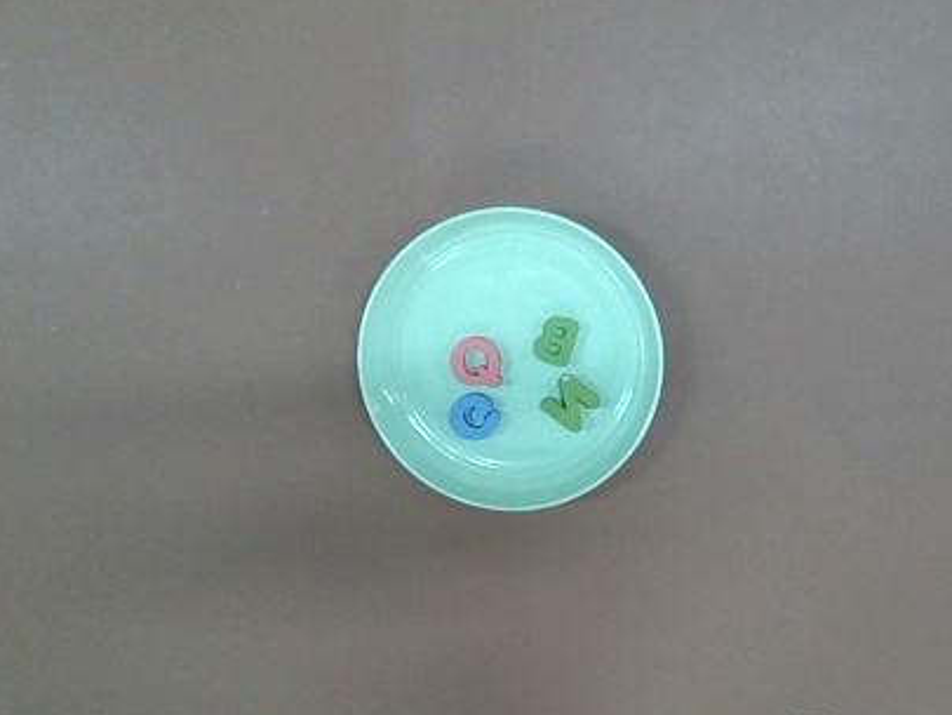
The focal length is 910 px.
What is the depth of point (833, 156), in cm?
57.9
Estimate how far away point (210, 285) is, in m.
0.614
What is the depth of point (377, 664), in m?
0.662
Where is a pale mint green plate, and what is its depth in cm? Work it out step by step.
Pixel: (501, 271)
Opposite edges: (402, 251), (618, 467)
Span in pixels = sqrt((618 - 402)^2 + (467 - 251)^2) = 305 px
Real span ≈ 19.8 cm
Depth = focal length * real span / span in pixels = 910 * 19.8 / 305 = 59.1 cm
